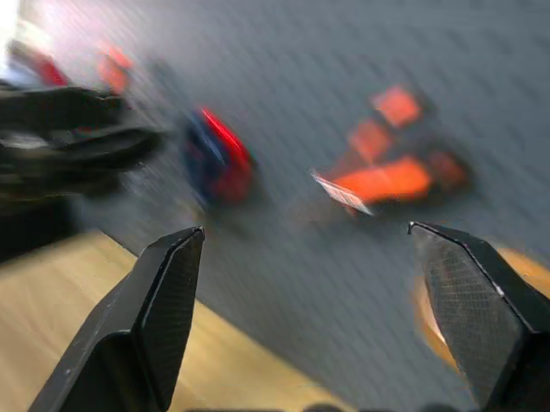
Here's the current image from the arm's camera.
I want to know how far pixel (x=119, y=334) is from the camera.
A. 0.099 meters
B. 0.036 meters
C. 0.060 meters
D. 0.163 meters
C
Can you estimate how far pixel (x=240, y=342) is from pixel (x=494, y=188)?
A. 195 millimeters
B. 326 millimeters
B
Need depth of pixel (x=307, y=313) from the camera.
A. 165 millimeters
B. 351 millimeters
B
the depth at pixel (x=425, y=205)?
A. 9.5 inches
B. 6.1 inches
A
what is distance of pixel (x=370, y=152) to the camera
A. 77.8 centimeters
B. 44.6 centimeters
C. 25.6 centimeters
C
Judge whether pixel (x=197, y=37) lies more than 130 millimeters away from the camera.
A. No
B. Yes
B
